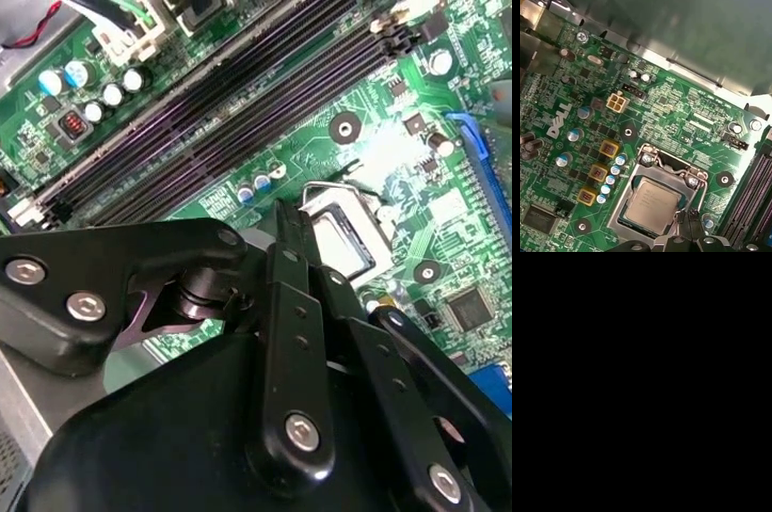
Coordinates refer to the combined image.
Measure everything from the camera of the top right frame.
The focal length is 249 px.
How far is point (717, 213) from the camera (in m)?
0.178
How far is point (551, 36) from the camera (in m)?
0.157
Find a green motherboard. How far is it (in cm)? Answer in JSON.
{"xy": [680, 110], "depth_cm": 17.3}
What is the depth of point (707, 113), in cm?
17.3
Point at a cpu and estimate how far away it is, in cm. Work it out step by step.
Location: (651, 207)
Endpoints: (642, 227), (662, 185)
Size in the image = √((662 - 642)² + (227 - 185)²) = 47 px
Physical size ≈ 3.3 cm
Distance = focal length × physical size / size in the image = 249 × 3.3 / 47 = 17.5 cm
